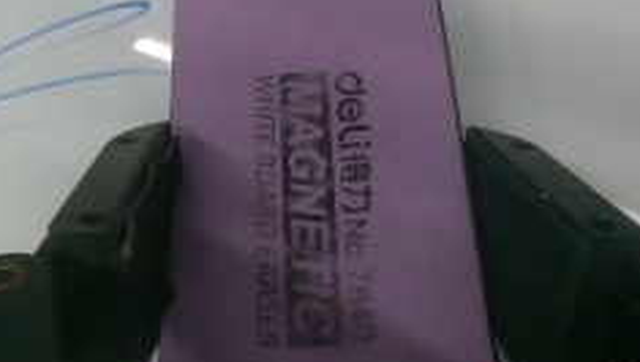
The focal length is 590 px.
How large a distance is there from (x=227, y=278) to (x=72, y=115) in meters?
0.080

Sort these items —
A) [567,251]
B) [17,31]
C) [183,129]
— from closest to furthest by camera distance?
[567,251] → [183,129] → [17,31]

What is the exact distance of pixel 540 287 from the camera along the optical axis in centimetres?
7.6

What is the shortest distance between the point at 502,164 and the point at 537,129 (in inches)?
1.97

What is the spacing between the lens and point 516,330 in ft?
0.268

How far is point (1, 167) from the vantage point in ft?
0.452

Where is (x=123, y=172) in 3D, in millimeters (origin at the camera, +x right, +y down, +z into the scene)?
(-26, -1, 77)

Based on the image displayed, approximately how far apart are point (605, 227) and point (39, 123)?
125 millimetres

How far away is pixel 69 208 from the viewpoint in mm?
70

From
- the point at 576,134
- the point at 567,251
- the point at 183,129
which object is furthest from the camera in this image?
the point at 576,134

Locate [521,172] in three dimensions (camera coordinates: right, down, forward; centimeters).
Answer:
(2.6, -0.1, 8.1)

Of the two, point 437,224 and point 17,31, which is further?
point 17,31

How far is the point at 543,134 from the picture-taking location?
0.128 metres

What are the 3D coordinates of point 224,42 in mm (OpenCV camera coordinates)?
(-16, -23, 95)

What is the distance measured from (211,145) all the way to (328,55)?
2.3 cm

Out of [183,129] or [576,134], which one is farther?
[576,134]

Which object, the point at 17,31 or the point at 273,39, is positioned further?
the point at 17,31

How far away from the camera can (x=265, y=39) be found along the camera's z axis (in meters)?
0.094

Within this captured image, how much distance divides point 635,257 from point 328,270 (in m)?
0.036

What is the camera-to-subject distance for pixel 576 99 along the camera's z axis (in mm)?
130

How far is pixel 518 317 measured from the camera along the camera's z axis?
81 millimetres

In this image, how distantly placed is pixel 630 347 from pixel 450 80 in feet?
0.136

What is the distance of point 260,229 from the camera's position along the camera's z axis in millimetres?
85
